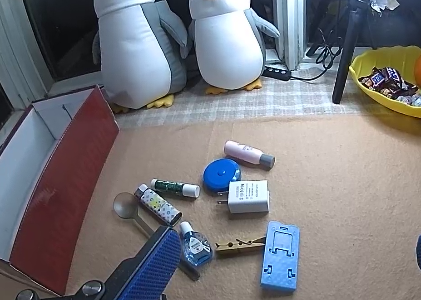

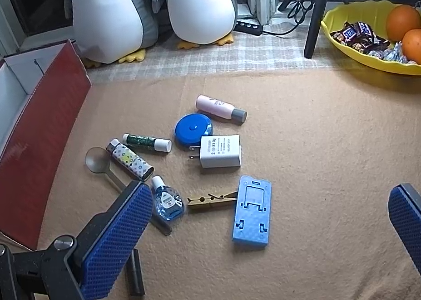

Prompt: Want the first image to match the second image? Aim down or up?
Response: down

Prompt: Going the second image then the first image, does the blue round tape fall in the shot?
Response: yes

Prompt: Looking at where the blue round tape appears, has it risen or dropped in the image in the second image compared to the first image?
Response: risen

